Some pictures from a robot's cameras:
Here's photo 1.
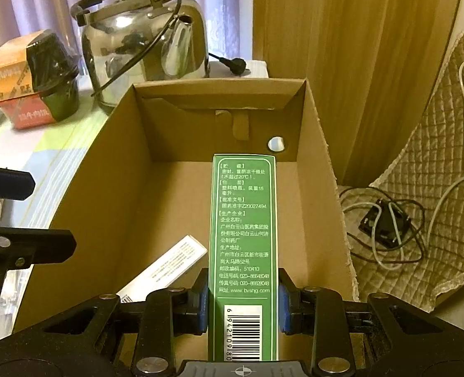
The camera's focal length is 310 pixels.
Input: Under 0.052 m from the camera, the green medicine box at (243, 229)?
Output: no
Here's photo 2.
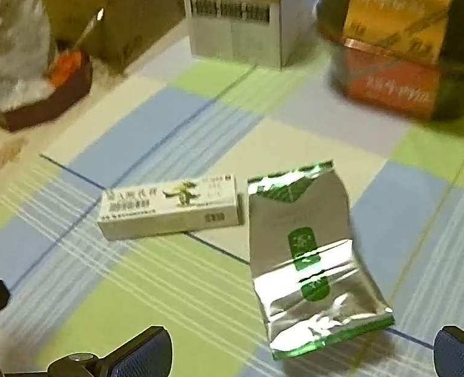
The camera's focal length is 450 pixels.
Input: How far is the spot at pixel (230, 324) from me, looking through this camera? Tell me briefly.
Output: Maybe 0.338 m.
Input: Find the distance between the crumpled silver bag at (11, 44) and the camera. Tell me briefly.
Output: Around 1.068 m.
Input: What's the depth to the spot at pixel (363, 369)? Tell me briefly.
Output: Close to 0.297 m.
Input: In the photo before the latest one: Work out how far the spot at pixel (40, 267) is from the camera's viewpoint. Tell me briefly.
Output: I'd estimate 0.187 m.
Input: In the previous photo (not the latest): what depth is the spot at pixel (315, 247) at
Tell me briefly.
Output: 0.287 m.
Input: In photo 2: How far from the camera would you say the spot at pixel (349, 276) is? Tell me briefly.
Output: 0.288 m from the camera.
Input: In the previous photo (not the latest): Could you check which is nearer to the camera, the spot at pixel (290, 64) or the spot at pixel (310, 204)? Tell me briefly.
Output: The closer one is the spot at pixel (310, 204).
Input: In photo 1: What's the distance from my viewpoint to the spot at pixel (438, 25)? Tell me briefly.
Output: Its depth is about 0.558 m.
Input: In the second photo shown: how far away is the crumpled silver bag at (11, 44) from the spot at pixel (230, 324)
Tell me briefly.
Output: Roughly 1.060 m in a straight line.
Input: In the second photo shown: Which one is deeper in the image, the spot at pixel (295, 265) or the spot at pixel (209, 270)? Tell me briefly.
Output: The spot at pixel (209, 270) is further.
